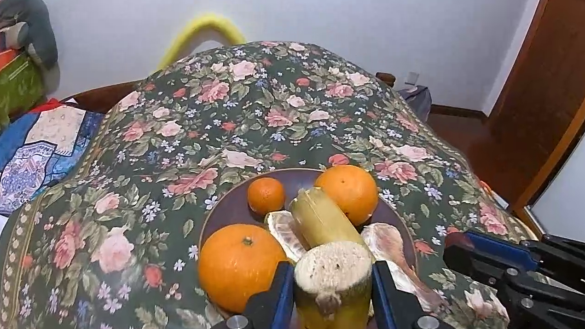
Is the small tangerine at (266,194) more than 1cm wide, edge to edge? yep
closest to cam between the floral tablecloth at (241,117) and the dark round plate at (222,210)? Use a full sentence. Between the floral tablecloth at (241,117) and the dark round plate at (222,210), the one more in the foreground is the dark round plate.
